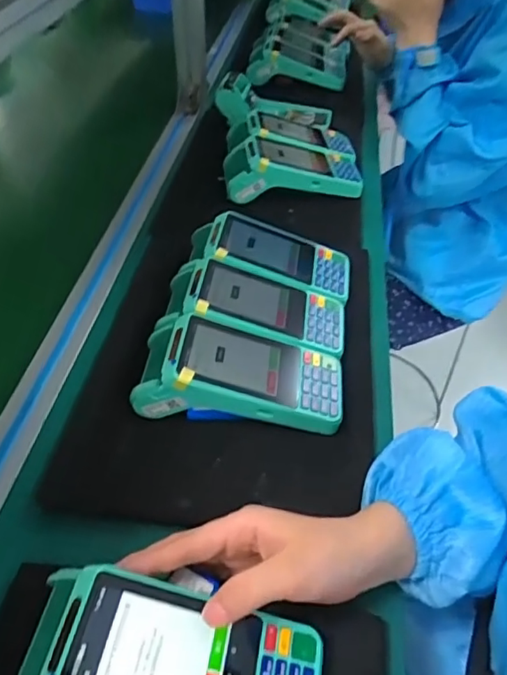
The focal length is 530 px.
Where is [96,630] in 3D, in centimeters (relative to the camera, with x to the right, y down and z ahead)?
(-8.4, 15.8, 28.7)

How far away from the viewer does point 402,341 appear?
91.9 cm

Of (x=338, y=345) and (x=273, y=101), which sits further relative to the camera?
(x=273, y=101)

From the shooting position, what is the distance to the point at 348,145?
2.324ft

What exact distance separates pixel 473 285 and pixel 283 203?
1.215 ft

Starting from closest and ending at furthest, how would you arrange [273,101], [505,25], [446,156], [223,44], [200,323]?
[200,323]
[505,25]
[446,156]
[273,101]
[223,44]

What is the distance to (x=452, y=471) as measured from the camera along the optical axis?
0.349 m

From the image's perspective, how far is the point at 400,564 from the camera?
33.8cm

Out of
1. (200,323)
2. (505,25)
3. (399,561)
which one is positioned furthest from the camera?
(505,25)

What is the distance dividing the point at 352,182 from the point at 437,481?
1.351ft

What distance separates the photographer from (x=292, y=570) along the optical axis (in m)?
0.296

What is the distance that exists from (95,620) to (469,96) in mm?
649

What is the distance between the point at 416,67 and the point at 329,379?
0.413m

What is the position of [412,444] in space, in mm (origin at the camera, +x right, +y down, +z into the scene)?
(113, 76, 378)

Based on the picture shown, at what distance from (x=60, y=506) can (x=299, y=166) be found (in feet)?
1.493

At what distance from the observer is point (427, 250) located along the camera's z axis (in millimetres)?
839

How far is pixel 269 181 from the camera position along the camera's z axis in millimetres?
631

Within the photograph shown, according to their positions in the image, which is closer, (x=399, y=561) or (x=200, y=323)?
(x=399, y=561)

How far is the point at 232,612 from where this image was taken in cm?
29.1

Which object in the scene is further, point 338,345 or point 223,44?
point 223,44

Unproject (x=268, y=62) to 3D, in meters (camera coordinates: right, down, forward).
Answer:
(0.023, -0.415, 0.804)

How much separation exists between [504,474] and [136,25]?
93.8 cm

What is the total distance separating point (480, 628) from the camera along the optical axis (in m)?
0.385
